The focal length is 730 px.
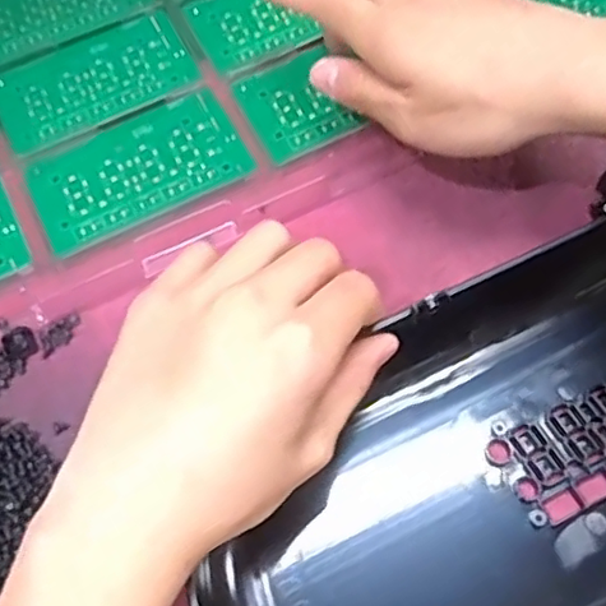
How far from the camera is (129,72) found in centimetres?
39.2

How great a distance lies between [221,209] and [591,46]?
177mm

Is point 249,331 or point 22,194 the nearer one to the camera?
point 249,331

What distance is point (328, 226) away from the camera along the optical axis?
35.8 centimetres

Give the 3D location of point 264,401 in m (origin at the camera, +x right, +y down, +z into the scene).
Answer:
(-0.012, 0.030, 0.229)

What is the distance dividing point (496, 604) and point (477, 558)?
1.7 centimetres

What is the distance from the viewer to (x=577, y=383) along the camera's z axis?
0.316 meters

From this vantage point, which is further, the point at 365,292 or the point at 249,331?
the point at 365,292

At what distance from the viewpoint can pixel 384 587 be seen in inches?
11.39

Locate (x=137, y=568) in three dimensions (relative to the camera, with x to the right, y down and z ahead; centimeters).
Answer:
(-5.0, 7.9, 22.3)

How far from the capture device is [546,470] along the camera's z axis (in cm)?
30.2

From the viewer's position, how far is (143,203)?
35.4cm

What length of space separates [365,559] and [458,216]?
0.165 m

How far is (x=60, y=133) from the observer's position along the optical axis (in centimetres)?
37.5

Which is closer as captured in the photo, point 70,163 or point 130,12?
point 70,163

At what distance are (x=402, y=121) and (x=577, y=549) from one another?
183 mm

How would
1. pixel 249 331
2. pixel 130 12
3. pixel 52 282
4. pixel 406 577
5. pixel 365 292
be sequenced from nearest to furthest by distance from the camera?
1. pixel 249 331
2. pixel 365 292
3. pixel 406 577
4. pixel 52 282
5. pixel 130 12

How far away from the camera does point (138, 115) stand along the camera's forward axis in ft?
1.238

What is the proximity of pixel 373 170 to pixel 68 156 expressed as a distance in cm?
15.5

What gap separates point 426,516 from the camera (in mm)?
300

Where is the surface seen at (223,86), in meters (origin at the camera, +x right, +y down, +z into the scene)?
(-0.042, -0.115, 0.383)

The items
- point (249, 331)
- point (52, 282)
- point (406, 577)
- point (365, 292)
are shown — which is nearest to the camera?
point (249, 331)

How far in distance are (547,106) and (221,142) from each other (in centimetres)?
16.1
